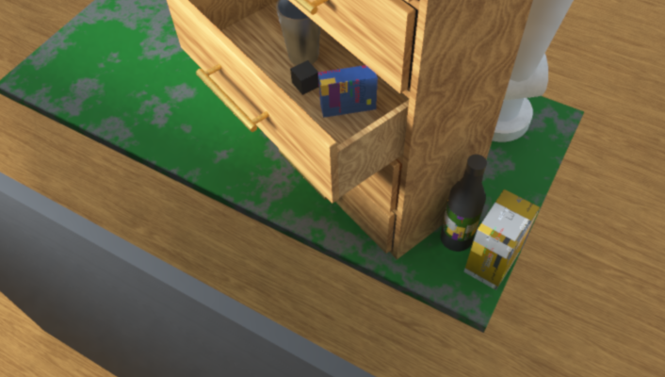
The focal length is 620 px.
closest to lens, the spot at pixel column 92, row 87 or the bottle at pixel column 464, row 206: The bottle at pixel column 464, row 206.
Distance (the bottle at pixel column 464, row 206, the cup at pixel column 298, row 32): 38.2 centimetres.
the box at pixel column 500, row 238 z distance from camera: 96.1 centimetres.
